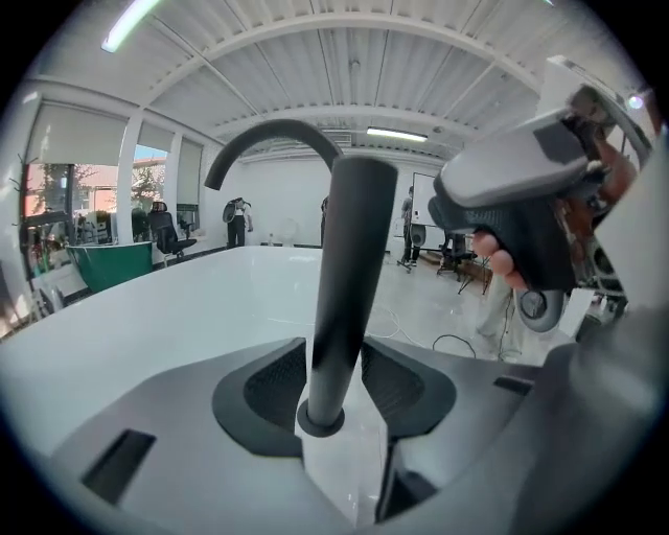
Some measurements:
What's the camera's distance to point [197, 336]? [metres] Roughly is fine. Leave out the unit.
0.5
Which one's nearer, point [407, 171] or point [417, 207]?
point [417, 207]
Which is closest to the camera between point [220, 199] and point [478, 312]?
point [478, 312]
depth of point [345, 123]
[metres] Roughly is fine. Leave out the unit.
2.7
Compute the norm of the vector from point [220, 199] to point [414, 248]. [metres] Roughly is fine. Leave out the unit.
4.7
